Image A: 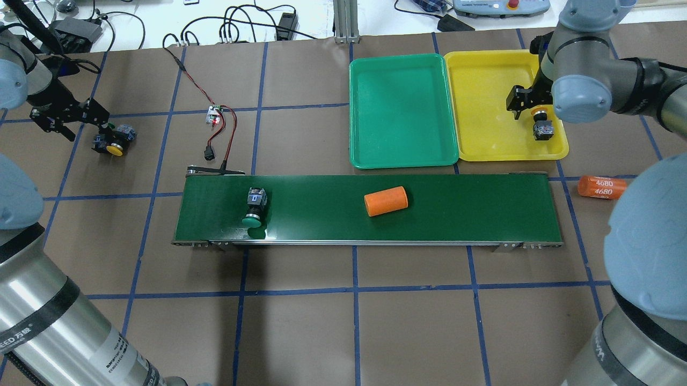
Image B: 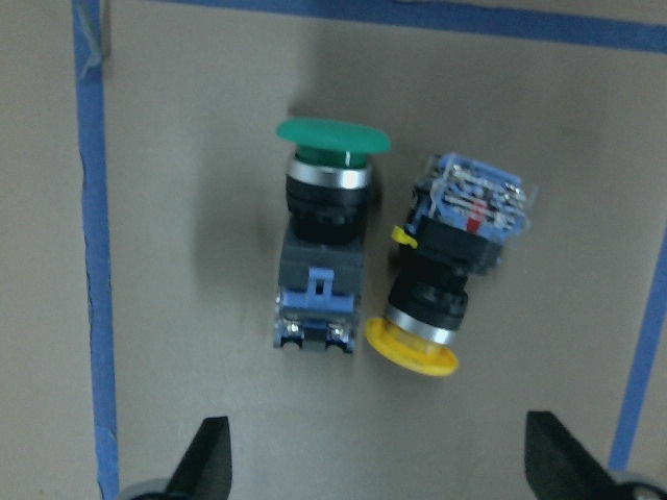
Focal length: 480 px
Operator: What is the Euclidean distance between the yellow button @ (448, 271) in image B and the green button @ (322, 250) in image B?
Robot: 0.052 m
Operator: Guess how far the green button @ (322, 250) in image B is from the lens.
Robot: 0.181 m
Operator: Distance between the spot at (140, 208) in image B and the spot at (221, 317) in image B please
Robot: 0.056 m
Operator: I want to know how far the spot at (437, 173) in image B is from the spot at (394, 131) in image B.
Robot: 0.024 m
